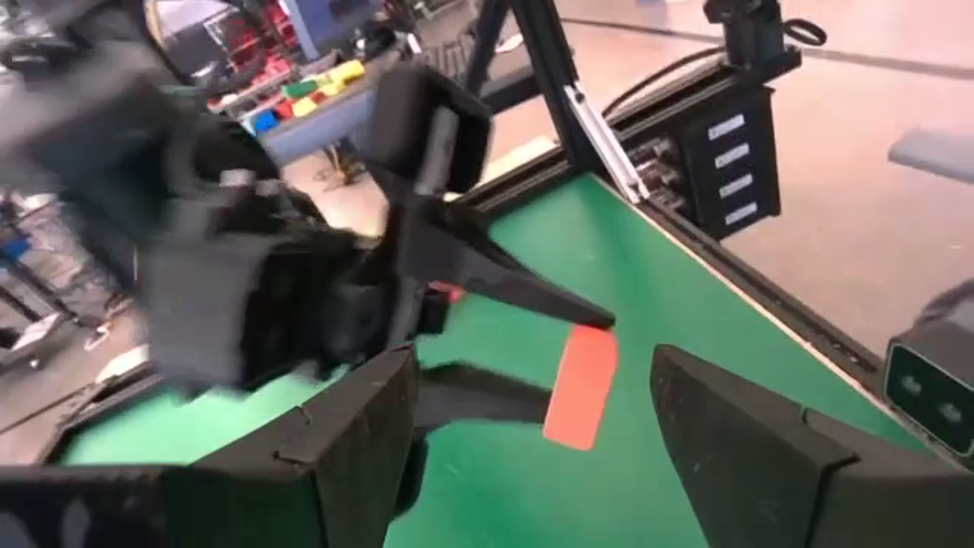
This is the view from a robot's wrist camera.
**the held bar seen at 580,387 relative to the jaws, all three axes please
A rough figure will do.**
Should be 19 mm to the right, 33 mm down and 43 mm forward.

